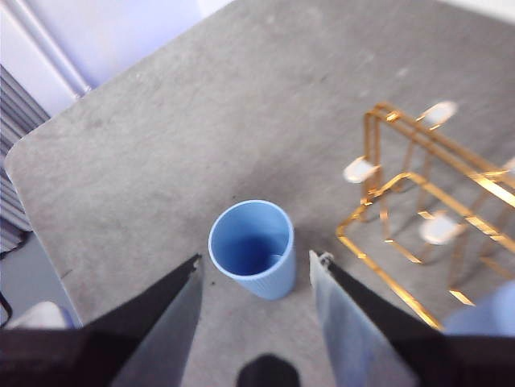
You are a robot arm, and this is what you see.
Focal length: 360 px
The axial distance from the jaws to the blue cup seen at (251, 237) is 10 inches.
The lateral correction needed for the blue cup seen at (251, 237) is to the left.
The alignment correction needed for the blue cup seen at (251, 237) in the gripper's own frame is 1 inch to the left and 5 inches down.
